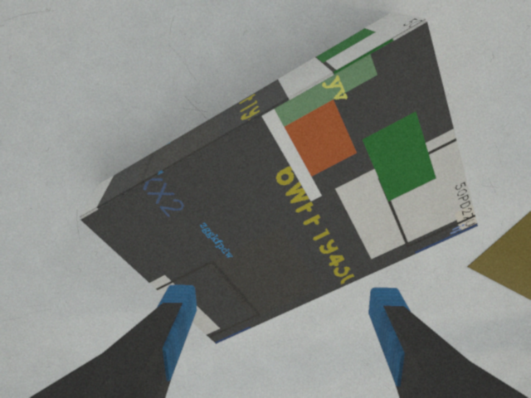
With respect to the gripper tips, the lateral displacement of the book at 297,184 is 0.3 in to the right.
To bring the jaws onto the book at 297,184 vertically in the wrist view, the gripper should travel 1.1 in up.
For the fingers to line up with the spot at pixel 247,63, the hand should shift 0.7 in to the left.
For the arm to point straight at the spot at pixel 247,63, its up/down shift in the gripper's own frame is 3.3 in up.
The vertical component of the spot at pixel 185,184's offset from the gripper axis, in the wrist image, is 1.1 in up.
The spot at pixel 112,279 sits 6.3 in from the gripper's fingertips.
